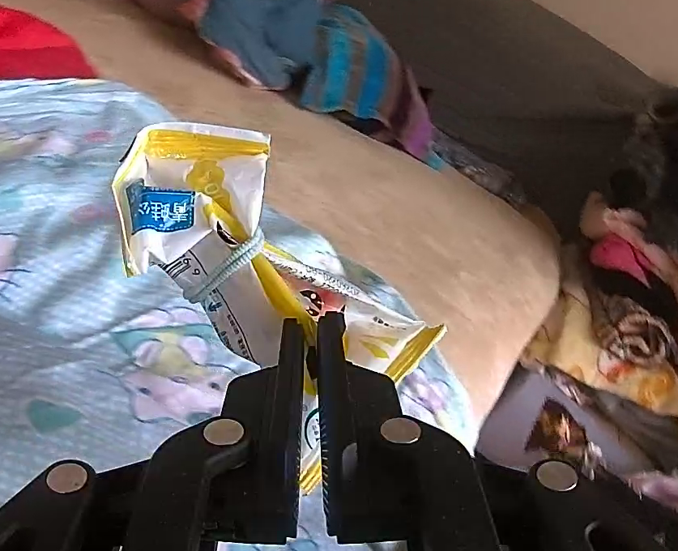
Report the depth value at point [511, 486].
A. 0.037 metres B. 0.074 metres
B

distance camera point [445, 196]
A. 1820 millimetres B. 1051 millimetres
B

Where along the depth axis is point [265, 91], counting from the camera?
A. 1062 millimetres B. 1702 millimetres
A

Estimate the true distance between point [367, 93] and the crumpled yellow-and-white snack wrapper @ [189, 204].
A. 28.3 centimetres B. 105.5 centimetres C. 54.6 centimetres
B

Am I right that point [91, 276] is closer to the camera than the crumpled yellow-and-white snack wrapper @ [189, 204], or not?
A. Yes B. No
B

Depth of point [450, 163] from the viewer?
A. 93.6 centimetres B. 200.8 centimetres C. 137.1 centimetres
C

